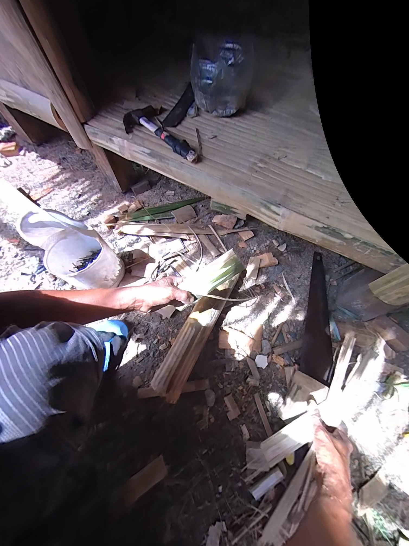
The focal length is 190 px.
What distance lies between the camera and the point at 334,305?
623mm

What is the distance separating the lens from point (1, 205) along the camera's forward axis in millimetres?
823

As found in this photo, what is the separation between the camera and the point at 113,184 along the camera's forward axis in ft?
2.743

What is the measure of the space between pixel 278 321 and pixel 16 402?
0.577 metres

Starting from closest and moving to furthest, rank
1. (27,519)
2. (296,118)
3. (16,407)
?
(16,407) < (27,519) < (296,118)

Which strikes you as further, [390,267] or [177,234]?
[177,234]

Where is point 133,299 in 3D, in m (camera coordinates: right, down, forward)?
(-0.135, 0.050, 0.361)

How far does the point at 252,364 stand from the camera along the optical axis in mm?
513

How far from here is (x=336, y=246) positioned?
38.5 cm

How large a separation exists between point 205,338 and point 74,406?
353mm

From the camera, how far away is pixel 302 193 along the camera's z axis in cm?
41.2

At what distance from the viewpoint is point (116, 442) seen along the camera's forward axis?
17.65 inches

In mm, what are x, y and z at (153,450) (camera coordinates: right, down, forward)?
(-117, 402, 433)

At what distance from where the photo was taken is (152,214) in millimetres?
781

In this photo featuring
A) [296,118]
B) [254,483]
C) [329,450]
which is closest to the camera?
[329,450]

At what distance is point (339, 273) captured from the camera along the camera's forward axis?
67.8 cm

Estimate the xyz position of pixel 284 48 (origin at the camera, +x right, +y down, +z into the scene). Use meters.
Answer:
(0.340, -0.958, 0.814)

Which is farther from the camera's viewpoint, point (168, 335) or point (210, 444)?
point (168, 335)

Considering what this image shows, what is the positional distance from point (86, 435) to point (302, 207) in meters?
0.713

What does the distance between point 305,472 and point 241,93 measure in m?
0.949

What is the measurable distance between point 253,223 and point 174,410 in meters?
0.680

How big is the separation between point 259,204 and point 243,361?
1.339ft

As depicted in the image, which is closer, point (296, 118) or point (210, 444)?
point (210, 444)
